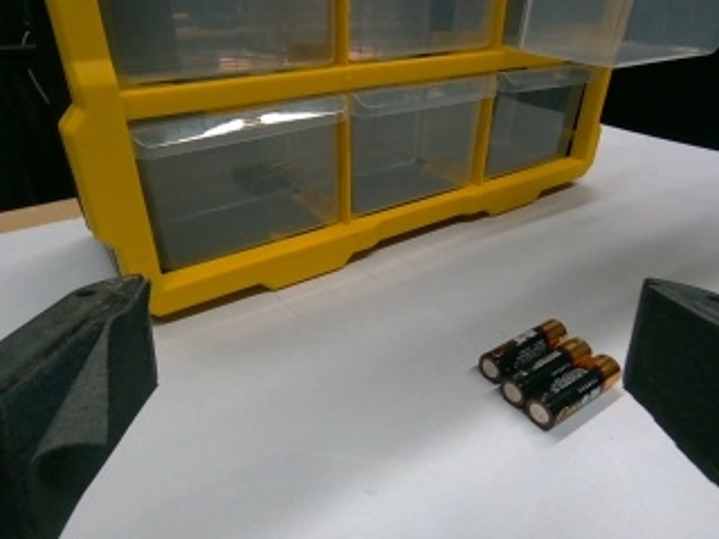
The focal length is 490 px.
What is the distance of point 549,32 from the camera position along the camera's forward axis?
0.31 meters

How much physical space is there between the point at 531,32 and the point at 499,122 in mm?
66

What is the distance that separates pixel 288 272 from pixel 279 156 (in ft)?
0.23

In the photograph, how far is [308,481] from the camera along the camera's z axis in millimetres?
182

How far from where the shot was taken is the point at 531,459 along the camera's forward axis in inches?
7.63

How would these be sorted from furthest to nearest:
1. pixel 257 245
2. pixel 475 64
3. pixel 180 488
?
pixel 475 64
pixel 257 245
pixel 180 488

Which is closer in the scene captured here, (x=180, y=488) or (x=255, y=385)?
(x=180, y=488)

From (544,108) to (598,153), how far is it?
6.86 inches

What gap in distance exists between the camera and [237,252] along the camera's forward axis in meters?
0.28

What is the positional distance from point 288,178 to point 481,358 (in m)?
0.14

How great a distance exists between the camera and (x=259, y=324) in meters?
0.27

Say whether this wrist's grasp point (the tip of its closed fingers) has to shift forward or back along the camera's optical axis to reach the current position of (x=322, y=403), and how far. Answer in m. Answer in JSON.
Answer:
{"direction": "forward", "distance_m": 0.104}

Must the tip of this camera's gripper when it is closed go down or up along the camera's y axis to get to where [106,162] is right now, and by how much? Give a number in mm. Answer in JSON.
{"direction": "up", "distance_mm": 54}

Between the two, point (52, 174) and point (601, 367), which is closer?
point (601, 367)

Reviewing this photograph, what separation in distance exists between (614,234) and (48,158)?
128.4cm

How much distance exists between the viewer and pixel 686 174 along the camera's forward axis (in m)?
0.48

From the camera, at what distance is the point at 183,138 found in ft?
0.73

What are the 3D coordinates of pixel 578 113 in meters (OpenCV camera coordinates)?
(0.186, -0.133, 0.420)

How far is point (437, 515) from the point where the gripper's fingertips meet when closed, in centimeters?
10.1

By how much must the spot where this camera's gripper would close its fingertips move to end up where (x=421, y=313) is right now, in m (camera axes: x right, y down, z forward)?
(0.029, 0.017, 0.164)

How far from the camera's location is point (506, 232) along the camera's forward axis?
14.58 inches

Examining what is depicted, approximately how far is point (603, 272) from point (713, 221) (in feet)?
0.48

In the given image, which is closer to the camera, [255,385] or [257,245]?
[255,385]

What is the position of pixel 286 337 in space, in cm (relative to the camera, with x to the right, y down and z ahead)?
(-3.9, 3.6, 25.7)

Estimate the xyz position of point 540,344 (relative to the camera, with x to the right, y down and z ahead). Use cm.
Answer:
(8.6, 3.6, 23.5)

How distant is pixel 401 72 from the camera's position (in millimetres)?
285

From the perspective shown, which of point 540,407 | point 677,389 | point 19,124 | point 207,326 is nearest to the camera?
point 677,389
